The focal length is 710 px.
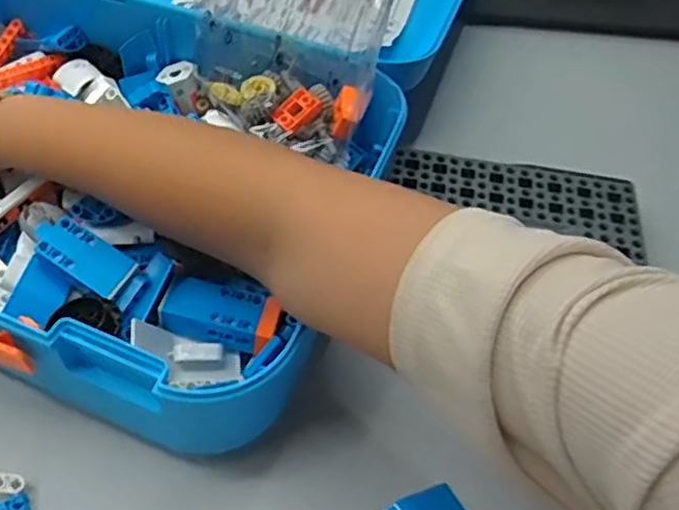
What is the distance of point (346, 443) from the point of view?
428 mm

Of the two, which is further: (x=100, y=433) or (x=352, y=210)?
(x=100, y=433)

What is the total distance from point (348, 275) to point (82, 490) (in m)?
0.20

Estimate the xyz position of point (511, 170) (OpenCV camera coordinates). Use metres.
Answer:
(0.121, -0.063, 0.528)

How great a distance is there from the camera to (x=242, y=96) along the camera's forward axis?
493 millimetres

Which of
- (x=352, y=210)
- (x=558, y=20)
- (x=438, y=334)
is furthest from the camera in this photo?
(x=558, y=20)

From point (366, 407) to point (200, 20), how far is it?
0.985ft

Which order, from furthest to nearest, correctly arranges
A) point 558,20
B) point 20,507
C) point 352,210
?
point 558,20 → point 20,507 → point 352,210

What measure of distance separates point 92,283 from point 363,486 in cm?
19.7

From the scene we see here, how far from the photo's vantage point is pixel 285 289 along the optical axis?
1.137 feet

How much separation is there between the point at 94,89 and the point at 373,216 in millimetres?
302

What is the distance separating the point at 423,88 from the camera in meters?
0.73

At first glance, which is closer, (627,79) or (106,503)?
(106,503)

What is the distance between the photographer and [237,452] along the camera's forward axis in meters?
0.41

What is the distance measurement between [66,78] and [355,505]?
0.38m

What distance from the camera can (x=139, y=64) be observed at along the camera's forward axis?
1.770ft

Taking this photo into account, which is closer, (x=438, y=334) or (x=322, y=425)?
(x=438, y=334)

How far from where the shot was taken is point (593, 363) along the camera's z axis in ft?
0.83

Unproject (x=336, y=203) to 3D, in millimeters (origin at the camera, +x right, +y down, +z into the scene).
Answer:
(-2, -25, 336)

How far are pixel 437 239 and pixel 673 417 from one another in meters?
0.11

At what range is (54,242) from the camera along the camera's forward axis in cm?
42.2

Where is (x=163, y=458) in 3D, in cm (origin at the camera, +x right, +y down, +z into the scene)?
(-10.1, 11.5, 40.3)

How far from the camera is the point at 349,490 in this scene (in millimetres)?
413
